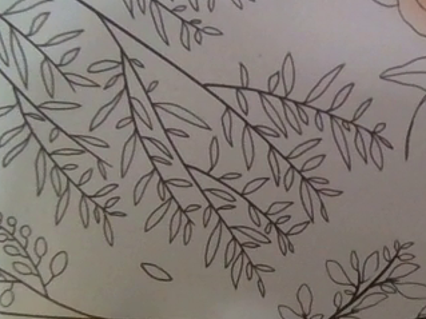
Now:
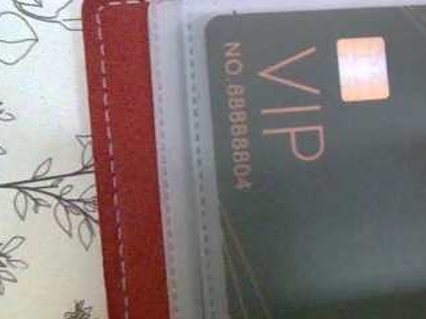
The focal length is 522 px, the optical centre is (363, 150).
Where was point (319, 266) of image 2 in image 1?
out of view
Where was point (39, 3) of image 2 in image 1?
out of view
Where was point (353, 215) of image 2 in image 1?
out of view
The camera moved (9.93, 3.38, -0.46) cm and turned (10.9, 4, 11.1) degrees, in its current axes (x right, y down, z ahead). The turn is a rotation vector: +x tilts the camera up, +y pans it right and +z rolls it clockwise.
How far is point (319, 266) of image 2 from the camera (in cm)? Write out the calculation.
Match in image 1: out of view, so can't triangulate
Depth by eye ≈ 8.6 cm
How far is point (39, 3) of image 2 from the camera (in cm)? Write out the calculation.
Match in image 1: out of view, so can't triangulate
Depth by eye ≈ 9.8 cm
